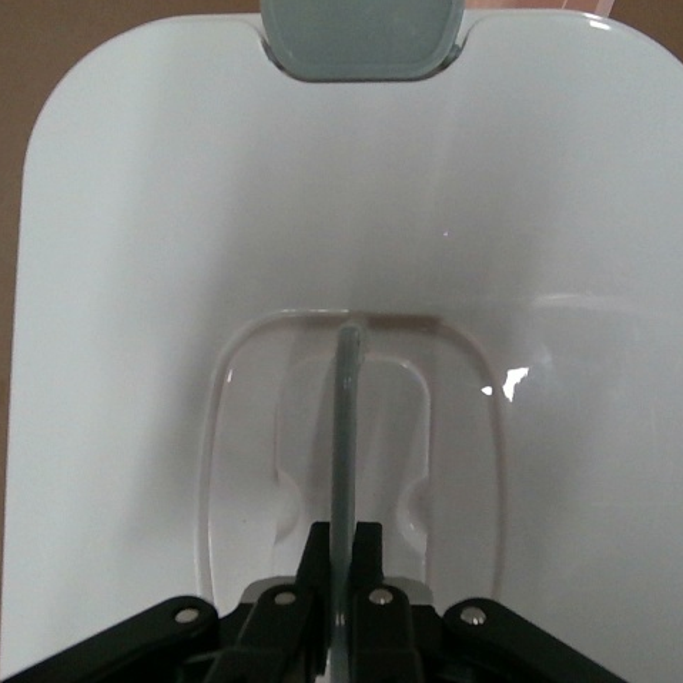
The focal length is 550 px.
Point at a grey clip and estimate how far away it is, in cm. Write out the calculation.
Location: (325, 40)
Endpoints: (268, 39), (454, 39)
Size in the image = 454 - 268 = 186 px
True size ≈ 5.7 cm
Depth = focal length × true size / size in the image = 550 × 5.7 / 186 = 16.9 cm
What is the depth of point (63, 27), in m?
0.401
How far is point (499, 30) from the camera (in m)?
0.171
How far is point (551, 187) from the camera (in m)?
0.179
